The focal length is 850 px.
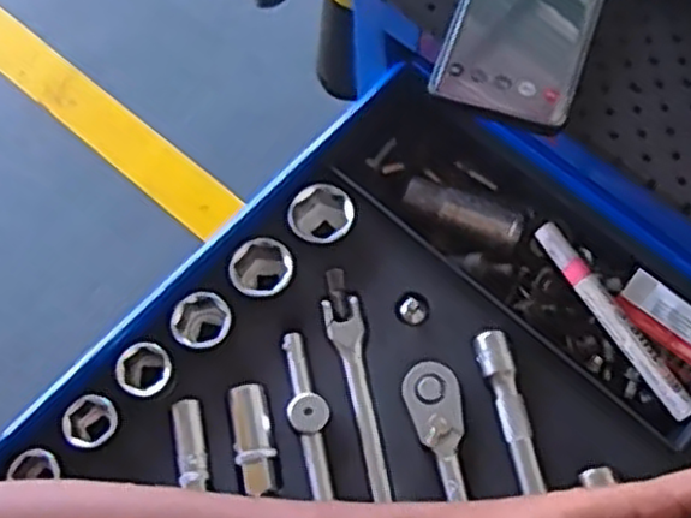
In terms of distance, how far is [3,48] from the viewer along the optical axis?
1.587 metres

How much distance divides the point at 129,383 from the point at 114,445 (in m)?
0.036

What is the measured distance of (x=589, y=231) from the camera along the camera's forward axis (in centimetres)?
54.4

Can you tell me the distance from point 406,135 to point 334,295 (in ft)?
0.441

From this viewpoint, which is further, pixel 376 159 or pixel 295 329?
pixel 376 159

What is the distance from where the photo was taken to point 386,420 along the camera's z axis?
0.491 meters

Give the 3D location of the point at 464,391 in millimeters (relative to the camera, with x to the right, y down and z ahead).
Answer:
(70, 78, 493)

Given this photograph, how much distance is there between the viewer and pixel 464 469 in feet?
1.553

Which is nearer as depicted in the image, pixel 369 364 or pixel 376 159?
pixel 369 364

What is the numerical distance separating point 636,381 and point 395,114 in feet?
0.770

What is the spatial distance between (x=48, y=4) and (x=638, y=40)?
5.001 feet

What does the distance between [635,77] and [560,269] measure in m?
0.120

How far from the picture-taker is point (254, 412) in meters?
0.492

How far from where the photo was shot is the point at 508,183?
561 mm

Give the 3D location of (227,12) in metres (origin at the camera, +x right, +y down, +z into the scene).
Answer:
(-0.242, -0.505, 1.776)

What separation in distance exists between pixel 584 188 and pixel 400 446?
0.663 ft

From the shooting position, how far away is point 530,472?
47.2 centimetres

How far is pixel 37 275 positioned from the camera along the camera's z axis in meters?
1.446

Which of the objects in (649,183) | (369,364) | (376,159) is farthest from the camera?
(376,159)

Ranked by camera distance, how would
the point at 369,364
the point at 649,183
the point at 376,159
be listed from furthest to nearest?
1. the point at 376,159
2. the point at 369,364
3. the point at 649,183

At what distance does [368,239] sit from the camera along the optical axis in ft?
1.742

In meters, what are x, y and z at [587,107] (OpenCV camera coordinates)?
(0.135, -0.084, 0.479)
